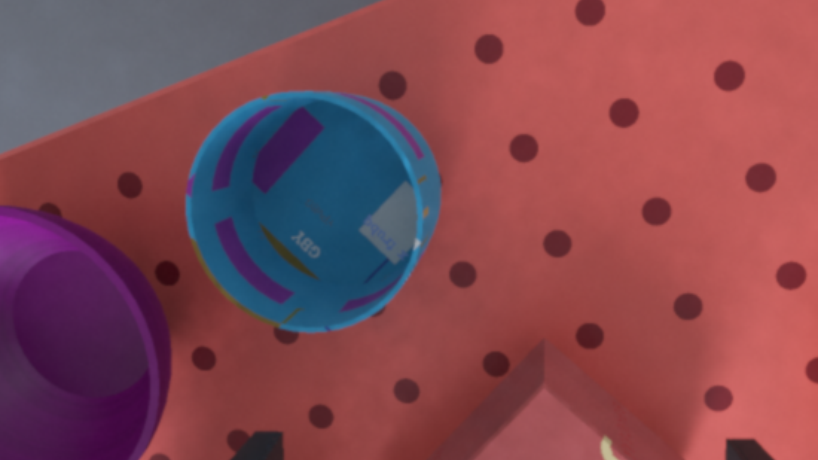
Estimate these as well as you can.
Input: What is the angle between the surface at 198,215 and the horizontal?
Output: 89°
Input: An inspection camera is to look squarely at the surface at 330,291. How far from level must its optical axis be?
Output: 4°
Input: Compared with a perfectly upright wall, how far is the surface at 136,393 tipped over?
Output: 40°
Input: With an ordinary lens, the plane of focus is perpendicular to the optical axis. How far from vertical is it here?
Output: 73°
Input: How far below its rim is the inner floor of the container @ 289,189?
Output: 3.4cm
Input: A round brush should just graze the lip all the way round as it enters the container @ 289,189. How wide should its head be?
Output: 5.7cm
